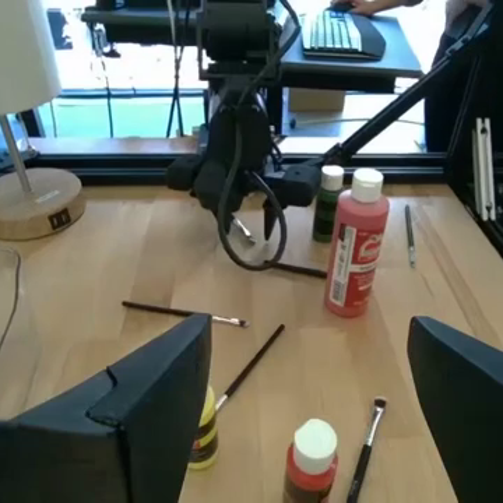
**Question:** Moving the yellow bottle at x=201, y=461 toward the red bottle at x=363, y=207: is that a move to the left or to the right in this view?
A) right
B) left
**Answer:** A) right

**Question:** From the viewpoint of the camera, is the yellow bottle at x=201, y=461 to the right or left of the cap at x=366, y=176?
A) right
B) left
**Answer:** B) left

**Question:** Should the gripper move up or down in the image if it needs to get away from the yellow bottle at x=201, y=461?
A) up
B) down
**Answer:** A) up

**Question:** in the photo, does the cap at x=366, y=176 have to go down or up to get to the yellow bottle at x=201, y=461?
A) up
B) down
**Answer:** B) down

**Question:** Will the fingertips stop short of the cap at x=366, y=176 if the gripper is pushed forward 0.7 metres?
A) Yes
B) No
**Answer:** B) No

**Question:** Measured from the yellow bottle at x=201, y=461, is the red bottle at x=363, y=207 up or down in the camera frame?
A) down
B) up
**Answer:** B) up

